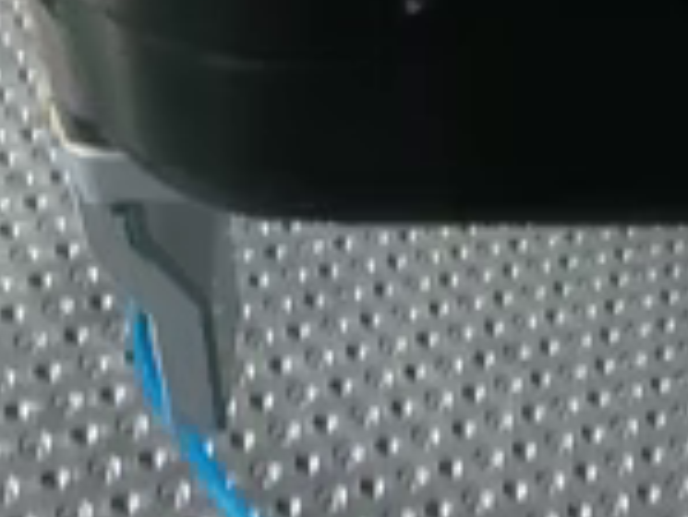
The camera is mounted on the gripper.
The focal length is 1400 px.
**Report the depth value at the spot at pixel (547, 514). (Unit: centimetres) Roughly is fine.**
Around 41 centimetres

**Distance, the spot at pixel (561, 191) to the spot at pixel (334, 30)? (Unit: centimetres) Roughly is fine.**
Around 2 centimetres

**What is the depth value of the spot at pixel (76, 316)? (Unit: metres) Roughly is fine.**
Around 0.43 metres

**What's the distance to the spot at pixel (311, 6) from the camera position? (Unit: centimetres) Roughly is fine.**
Around 8 centimetres

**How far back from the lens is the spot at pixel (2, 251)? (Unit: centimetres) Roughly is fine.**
Around 45 centimetres

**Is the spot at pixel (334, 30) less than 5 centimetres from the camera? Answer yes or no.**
No

